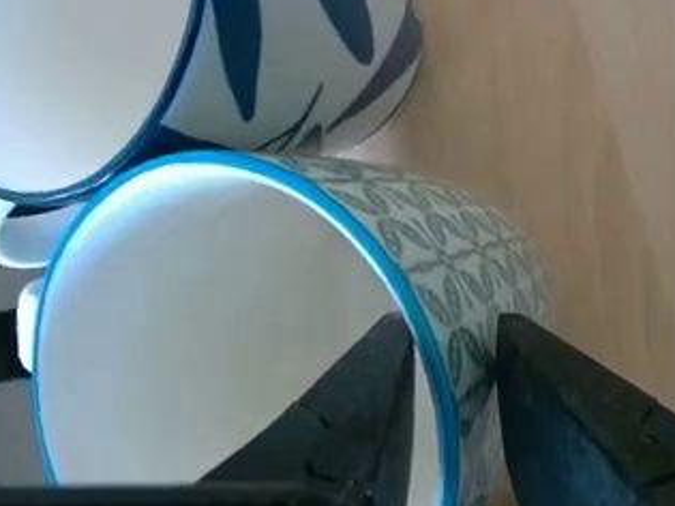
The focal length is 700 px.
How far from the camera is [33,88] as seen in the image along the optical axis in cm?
12.6

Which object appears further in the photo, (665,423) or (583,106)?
(583,106)

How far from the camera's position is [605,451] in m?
0.063

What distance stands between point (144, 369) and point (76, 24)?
0.065m

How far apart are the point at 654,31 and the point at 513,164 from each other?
0.048 meters

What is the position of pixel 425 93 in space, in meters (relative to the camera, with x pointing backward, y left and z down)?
(-0.195, -0.025, -0.045)

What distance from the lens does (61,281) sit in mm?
127

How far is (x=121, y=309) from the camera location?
134 mm

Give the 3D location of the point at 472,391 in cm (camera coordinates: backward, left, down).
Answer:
(-9.6, -1.9, 1.9)

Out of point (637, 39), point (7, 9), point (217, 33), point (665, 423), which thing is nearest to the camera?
point (665, 423)

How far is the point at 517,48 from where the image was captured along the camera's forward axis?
0.592 ft

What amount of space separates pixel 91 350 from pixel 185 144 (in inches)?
1.72

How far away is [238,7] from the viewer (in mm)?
109

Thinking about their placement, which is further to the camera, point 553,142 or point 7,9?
point 553,142

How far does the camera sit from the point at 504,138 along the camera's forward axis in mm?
185

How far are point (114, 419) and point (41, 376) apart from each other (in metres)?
0.016

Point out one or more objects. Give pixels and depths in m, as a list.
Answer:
- blue-leaf mug [279, 22]: 0.120 m

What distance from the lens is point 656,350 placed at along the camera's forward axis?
0.567 feet
